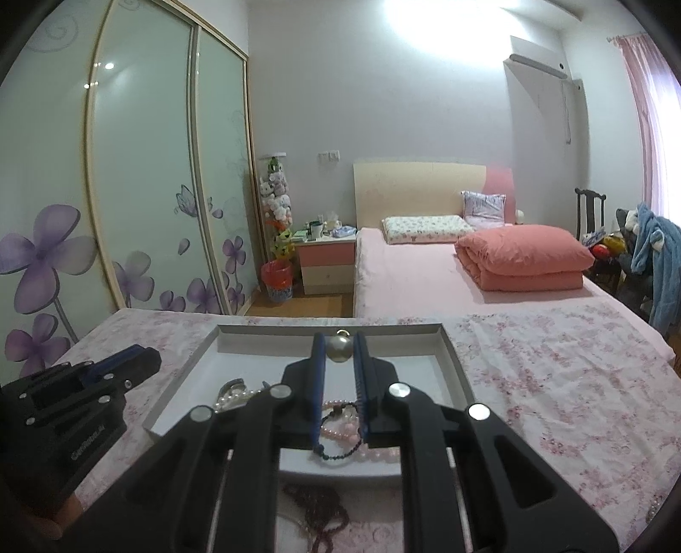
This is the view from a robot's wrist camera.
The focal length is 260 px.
Depth estimate for point column 218, row 96, please. Use m.
Answer:
1.42 meters
Would you say point column 535, row 396 or point column 134, row 243 is farther from the camera?
Answer:
Point column 134, row 243
quick check: point column 515, row 324 or point column 464, row 210 closer to cam?
Answer:
Point column 515, row 324
What's the depth to point column 383, row 181? Use m.
Answer:
2.05 meters
